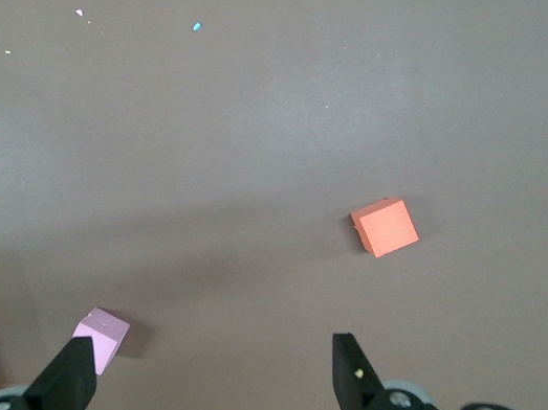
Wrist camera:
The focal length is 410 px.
I need to center on the orange block at pixel (384,225). Shift left or right?
Answer: right
Estimate how far from the lens the orange block at pixel (384,225) is.
Answer: 53.7cm
